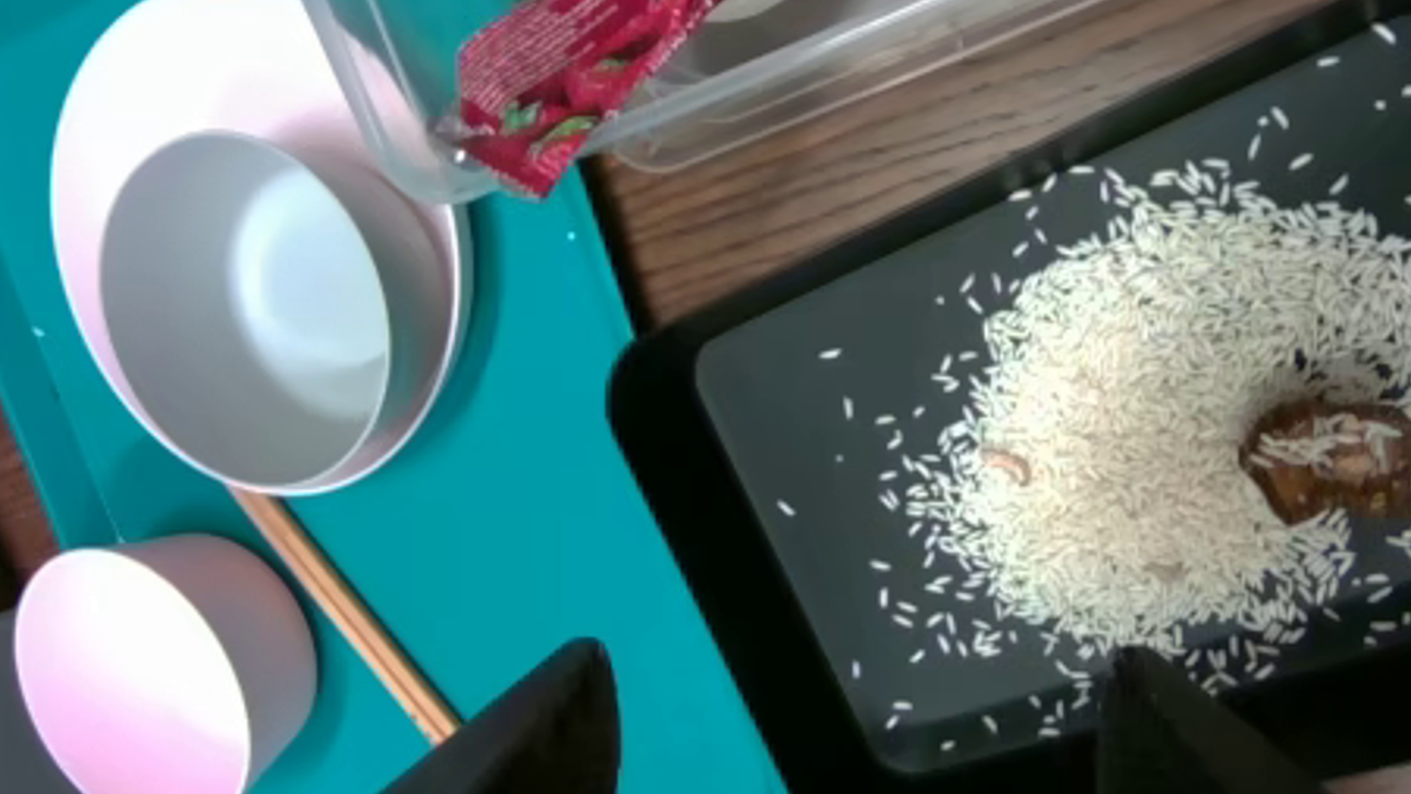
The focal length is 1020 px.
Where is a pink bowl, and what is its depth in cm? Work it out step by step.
Pixel: (161, 638)
Edge pixels: (61, 765), (262, 563)
Apparent size = sqrt((262 - 61)^2 + (765 - 563)^2) = 285 px
Physical size ≈ 11.9 cm
Distance = focal length * physical size / apparent size = 1020 * 11.9 / 285 = 42.6 cm
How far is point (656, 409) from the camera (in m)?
0.328
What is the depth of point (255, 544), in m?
0.419
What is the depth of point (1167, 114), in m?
0.281
